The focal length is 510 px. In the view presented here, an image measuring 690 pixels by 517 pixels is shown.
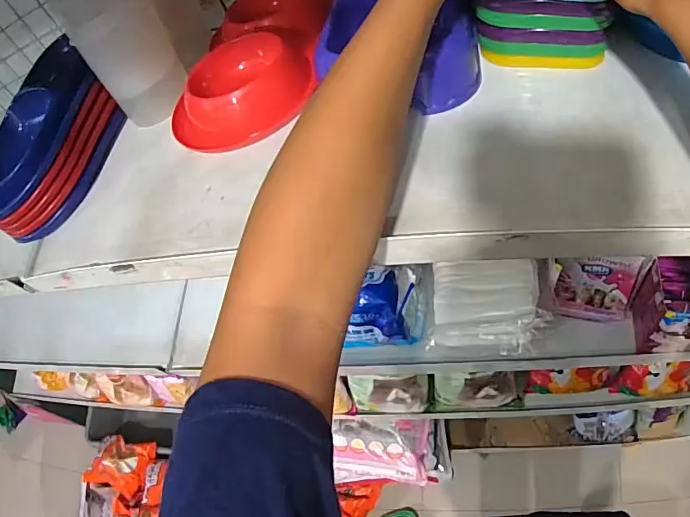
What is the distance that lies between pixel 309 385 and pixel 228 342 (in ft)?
0.154

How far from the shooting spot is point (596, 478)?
1.196 m

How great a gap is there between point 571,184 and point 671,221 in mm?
78

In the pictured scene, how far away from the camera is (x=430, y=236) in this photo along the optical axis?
33.7 cm

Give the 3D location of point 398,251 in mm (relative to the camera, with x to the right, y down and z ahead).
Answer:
(37, -5, 349)

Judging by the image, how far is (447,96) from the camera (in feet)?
1.294

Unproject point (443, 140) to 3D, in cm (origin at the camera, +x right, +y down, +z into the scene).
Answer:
(7.4, -9.3, 38.4)

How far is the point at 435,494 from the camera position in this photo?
1.322 meters

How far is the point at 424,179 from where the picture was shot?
1.207 ft

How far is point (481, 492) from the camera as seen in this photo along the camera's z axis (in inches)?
50.53

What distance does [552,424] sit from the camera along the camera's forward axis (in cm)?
123.7

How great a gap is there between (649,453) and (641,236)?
119.8 cm

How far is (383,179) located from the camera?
0.925 feet

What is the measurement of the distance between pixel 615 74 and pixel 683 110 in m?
0.069

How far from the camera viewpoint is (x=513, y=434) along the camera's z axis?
126.5 cm

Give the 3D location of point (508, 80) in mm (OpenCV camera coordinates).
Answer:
(132, -157, 401)
